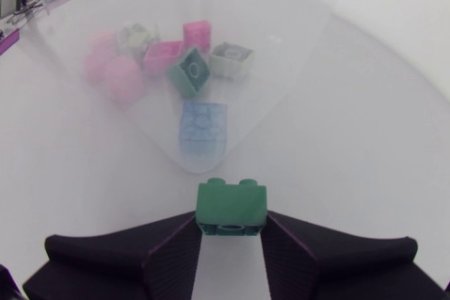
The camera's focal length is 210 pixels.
Q1. gripper aperture needed for the green duplo brick located at (232,202), in centimeters?
A1. 3.1 cm or so.

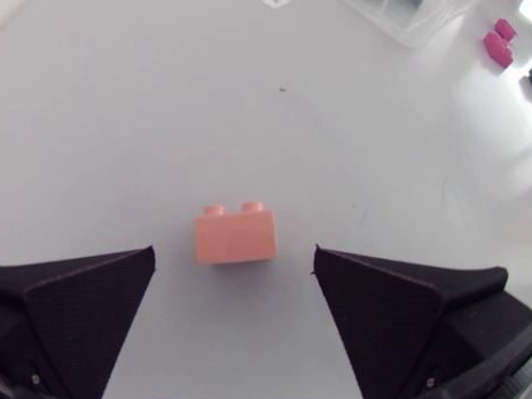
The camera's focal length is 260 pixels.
Q2. gripper aperture needed for the orange brick located at (236,234), in centimeters?
A2. 1.9 cm or so.

